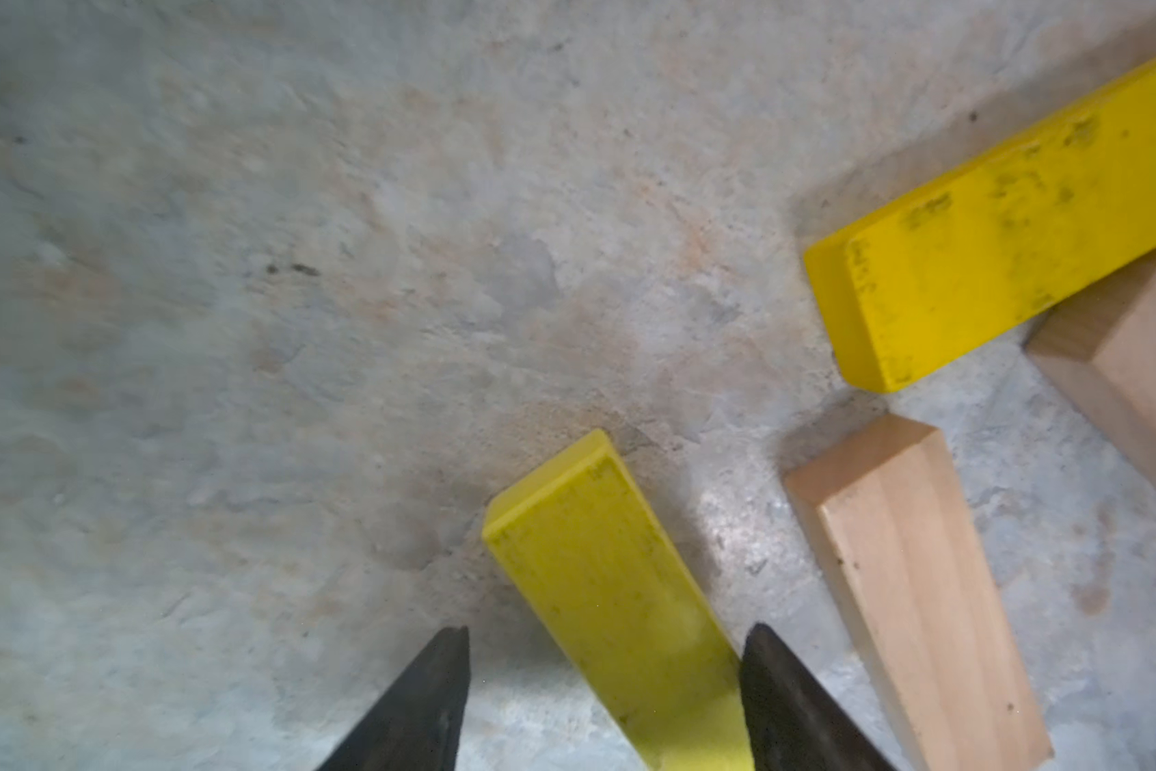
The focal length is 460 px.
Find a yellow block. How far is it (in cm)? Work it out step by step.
Position in the image: (1086, 191)
Edge pixels: (1023, 133), (1101, 276)
Apparent size = √((1101 − 1023)² + (276 − 133)²) = 163 px
True size ≈ 3.0 cm
Distance = focal length × true size / apparent size = 460 × 3.0 / 163 = 8.5 cm
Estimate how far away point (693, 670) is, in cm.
8.7
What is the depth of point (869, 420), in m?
0.100
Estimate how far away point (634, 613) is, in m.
0.083
